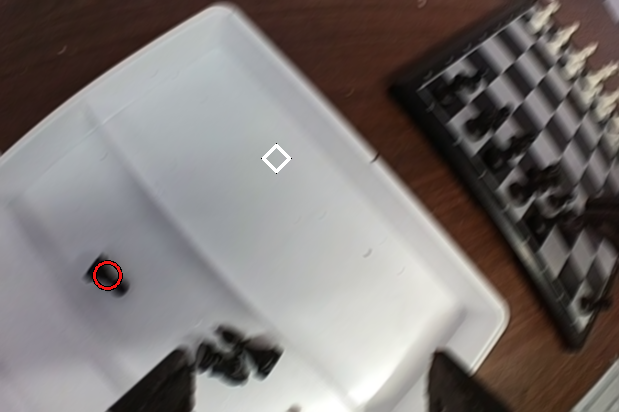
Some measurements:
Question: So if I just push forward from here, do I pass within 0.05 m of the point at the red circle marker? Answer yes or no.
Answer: No.

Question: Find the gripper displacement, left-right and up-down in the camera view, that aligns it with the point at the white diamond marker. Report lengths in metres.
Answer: Left 0.022 m, then up 0.004 m.

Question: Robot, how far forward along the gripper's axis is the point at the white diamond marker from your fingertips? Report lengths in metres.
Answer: 0.151 m.

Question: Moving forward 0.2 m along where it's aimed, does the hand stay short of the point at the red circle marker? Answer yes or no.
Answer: No.

